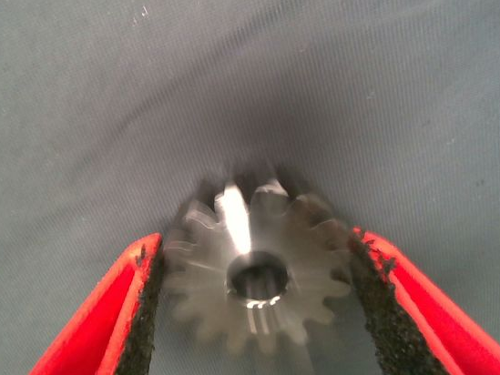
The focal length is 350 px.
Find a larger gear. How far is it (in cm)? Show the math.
Location: (253, 268)
Edges: (170, 271), (346, 262)
Size in pixels = √((346 - 170)² + (271 - 262)²) = 176 px
Real size ≈ 4.4 cm
Distance = focal length · real size / size in pixels = 350 · 4.4 / 176 = 8.8 cm
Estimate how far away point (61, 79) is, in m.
0.106
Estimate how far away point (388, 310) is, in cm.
7.2
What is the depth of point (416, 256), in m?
0.130
